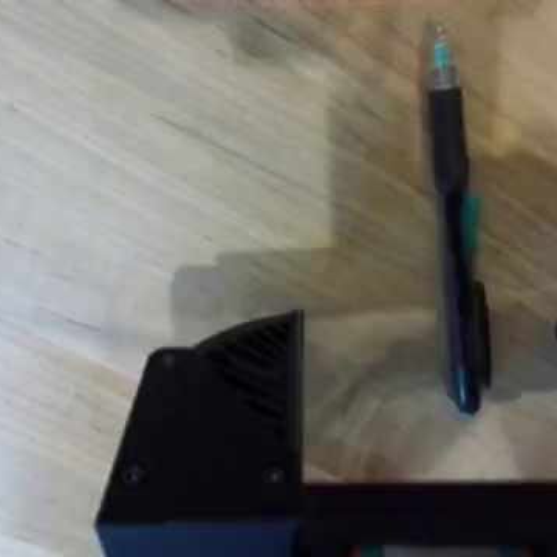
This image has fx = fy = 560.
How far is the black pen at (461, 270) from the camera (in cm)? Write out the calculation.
Real size ≈ 14.4 cm
Endpoints: (443, 29), (472, 414)
Size in pixels = sqrt((472 - 443)^2 + (414 - 29)^2) = 386 px
Depth = focal length * real size / size in pixels = 560 * 14.4 / 386 = 20.9 cm
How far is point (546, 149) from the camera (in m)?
0.203
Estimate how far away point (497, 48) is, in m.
0.188
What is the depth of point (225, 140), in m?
0.188
